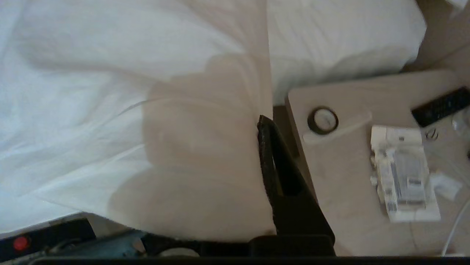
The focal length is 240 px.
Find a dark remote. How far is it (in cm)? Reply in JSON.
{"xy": [440, 106], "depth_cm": 53.6}
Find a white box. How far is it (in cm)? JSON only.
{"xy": [404, 172], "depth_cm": 45.9}
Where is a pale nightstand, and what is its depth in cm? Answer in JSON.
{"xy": [349, 176], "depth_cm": 45.5}
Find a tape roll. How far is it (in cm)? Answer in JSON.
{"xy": [322, 120], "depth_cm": 46.0}
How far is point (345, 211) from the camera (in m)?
0.436
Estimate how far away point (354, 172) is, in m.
0.460
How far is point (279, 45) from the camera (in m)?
0.442
